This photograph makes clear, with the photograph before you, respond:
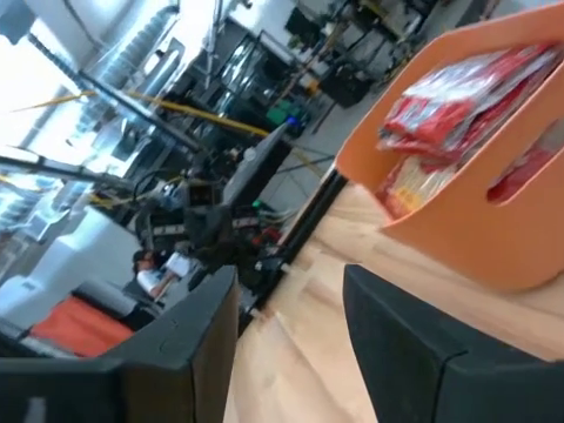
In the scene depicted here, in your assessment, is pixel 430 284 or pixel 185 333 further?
pixel 430 284

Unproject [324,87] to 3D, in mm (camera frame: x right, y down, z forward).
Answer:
(523, -1542, 4788)

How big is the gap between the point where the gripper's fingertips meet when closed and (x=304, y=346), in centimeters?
43.8

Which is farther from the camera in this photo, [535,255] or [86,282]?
[86,282]

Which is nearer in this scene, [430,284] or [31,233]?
[430,284]

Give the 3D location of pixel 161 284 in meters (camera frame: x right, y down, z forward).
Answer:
(-1.188, 0.722, 3.667)

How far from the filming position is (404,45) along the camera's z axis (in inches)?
173.74

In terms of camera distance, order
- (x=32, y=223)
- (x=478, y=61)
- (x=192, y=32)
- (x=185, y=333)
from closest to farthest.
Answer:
(x=185, y=333) → (x=478, y=61) → (x=32, y=223) → (x=192, y=32)

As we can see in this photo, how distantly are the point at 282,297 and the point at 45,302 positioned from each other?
473.9cm

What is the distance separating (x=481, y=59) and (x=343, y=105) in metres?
4.663

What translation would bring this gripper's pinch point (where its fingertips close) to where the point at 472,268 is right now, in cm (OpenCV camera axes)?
(13.1, 2.1, 16.7)

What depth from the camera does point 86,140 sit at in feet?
14.318

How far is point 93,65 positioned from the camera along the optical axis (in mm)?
4245

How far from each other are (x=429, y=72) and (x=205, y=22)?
507.2 cm

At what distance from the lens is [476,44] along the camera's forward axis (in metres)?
0.375

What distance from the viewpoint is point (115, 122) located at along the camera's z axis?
14.716 feet

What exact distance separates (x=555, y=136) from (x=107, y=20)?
196.82 inches

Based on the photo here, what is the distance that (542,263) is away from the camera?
0.864 ft

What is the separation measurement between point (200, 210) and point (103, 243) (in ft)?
14.938

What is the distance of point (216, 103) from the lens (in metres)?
5.003

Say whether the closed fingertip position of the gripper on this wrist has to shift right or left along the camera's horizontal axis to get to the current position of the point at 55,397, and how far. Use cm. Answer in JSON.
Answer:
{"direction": "left", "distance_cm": 2.5}

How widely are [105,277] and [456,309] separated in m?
4.929

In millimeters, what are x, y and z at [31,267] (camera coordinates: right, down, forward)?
(-2984, 663, 4311)

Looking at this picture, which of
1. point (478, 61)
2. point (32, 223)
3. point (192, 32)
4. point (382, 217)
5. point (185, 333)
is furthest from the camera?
point (192, 32)

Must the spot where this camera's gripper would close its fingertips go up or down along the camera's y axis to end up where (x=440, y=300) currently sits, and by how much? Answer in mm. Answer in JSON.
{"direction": "down", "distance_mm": 63}

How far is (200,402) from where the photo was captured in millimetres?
64

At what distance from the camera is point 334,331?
0.479m
